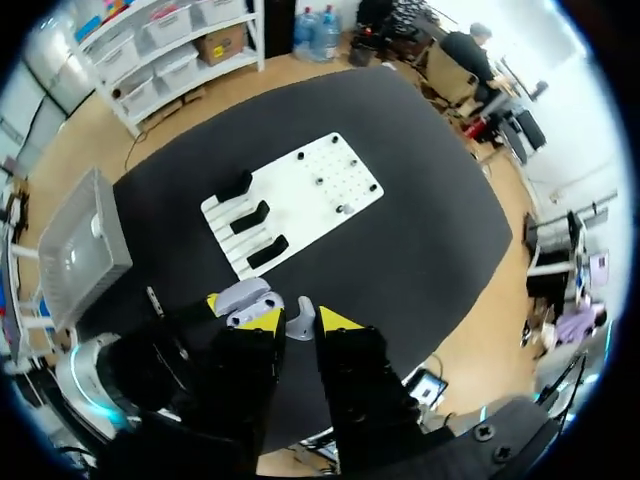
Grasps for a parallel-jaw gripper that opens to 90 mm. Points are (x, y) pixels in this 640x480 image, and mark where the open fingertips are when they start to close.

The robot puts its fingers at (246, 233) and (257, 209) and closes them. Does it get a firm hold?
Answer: No

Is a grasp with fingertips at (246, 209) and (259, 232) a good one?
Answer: Yes

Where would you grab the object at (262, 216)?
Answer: [[245, 211], [258, 232]]

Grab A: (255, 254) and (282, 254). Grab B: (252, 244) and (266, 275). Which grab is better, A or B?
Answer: B

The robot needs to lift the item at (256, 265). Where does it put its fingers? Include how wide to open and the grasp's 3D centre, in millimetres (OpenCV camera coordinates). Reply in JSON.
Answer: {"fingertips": [[261, 242], [276, 265]], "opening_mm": 42, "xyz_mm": [-60, 32, 321]}

